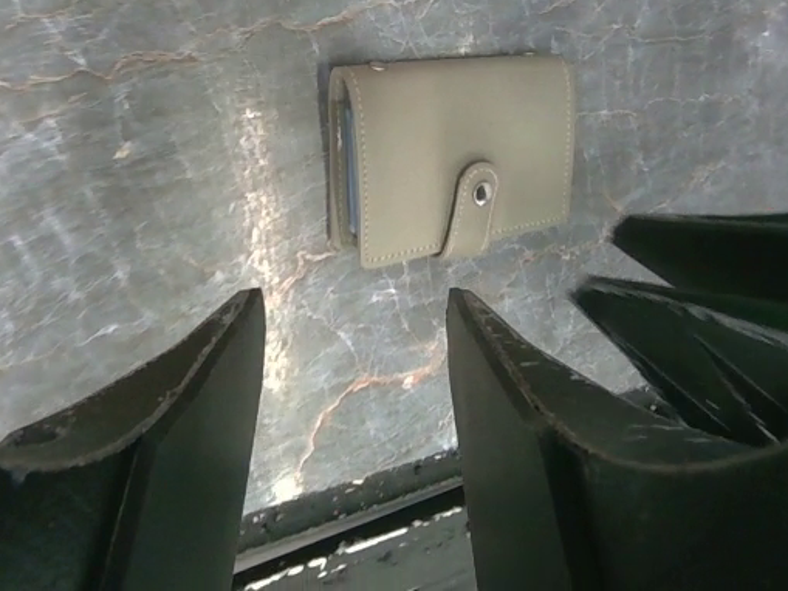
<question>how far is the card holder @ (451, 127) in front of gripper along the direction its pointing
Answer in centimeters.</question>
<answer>The card holder @ (451, 127): 12.0 centimeters.</answer>
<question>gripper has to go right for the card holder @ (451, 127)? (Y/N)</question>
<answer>Y.</answer>
